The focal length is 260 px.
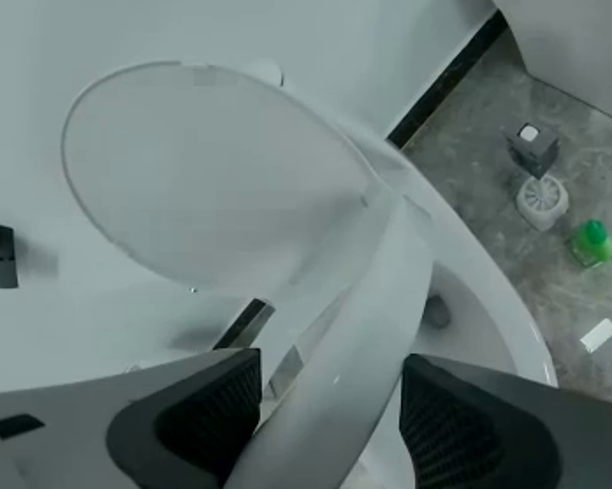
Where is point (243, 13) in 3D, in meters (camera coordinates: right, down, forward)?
(-0.132, -0.452, 0.417)

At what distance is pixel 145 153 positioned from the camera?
29.8cm

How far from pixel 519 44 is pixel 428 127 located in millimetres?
372

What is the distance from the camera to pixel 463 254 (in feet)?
0.97

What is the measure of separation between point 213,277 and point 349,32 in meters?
0.60

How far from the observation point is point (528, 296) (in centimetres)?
50.6

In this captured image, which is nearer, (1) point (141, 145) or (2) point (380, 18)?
(1) point (141, 145)

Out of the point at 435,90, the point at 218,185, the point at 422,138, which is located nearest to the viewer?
the point at 218,185

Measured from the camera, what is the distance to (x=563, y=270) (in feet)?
1.49

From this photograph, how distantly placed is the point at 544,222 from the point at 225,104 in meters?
0.66

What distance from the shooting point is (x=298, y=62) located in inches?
20.94

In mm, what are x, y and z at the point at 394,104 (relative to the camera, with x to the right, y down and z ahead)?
(257, -411, 697)

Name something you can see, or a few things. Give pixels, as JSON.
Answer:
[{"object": "toilet seat", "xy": [352, 310]}]

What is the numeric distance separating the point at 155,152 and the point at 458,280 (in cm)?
40.6

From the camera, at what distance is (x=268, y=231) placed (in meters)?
0.42

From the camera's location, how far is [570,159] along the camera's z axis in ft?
1.49

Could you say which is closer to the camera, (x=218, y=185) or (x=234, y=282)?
(x=218, y=185)

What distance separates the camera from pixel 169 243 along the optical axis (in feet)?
1.29
